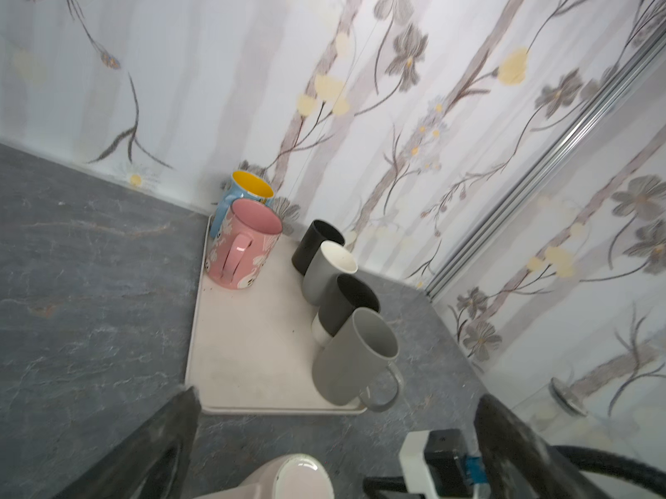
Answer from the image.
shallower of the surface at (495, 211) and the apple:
Not in view.
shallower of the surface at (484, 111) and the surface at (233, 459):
surface at (233, 459)
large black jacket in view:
0.
